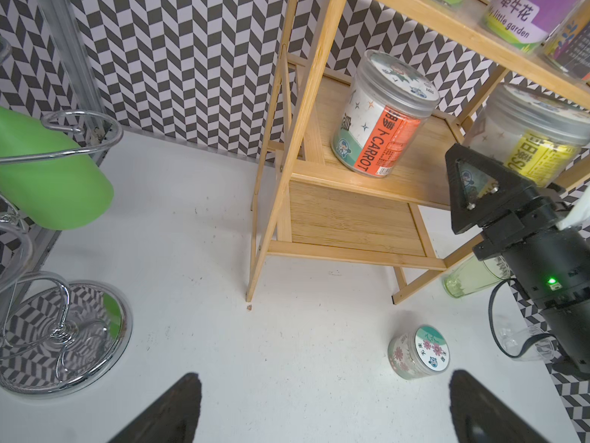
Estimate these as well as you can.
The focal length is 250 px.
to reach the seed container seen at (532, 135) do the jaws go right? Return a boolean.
True
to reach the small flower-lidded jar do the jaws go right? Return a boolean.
True
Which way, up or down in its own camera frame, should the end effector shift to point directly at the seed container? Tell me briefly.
Needs to go up.
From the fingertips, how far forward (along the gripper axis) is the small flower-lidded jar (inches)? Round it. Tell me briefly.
About 10 inches, forward only.
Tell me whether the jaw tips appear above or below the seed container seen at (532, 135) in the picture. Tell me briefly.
The jaw tips appear below the seed container seen at (532, 135) in the picture.
